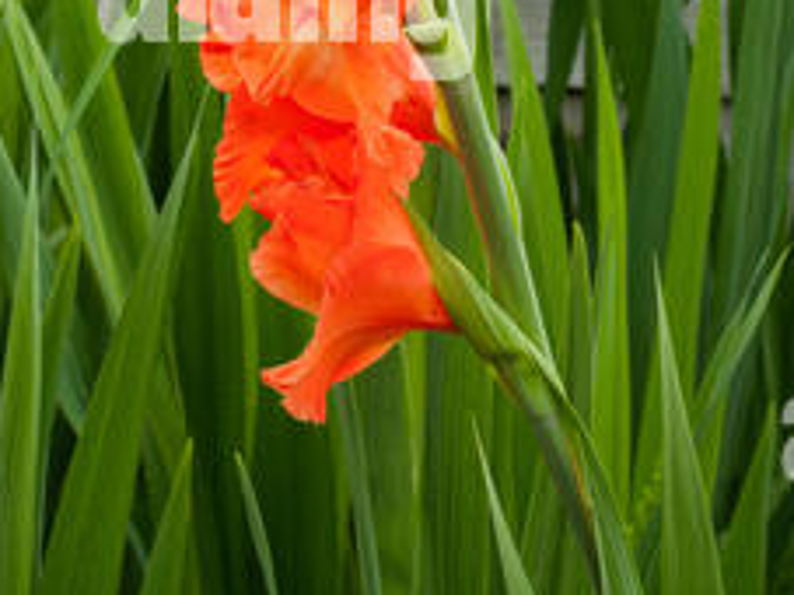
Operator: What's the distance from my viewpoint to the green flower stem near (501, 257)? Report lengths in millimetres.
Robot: 1219 millimetres.
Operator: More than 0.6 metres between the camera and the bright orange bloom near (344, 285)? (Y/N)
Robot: Y.
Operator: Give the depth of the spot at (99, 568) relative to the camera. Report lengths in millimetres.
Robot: It's 1648 millimetres away.
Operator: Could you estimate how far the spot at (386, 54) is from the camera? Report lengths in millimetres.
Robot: About 1183 millimetres.
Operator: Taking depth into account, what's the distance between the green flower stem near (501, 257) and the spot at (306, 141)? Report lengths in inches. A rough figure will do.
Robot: About 3 inches apart.
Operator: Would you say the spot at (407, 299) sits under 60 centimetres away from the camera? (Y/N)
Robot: N.
